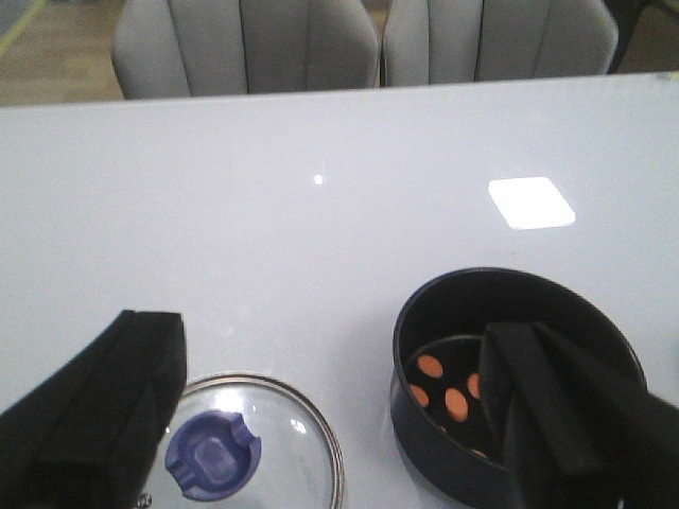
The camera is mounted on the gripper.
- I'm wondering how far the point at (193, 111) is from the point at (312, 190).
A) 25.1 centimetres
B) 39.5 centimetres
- A)
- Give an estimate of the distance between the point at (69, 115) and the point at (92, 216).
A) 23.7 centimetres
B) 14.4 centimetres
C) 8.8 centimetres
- A)
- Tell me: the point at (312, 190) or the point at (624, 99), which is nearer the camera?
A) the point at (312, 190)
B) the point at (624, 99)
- A)
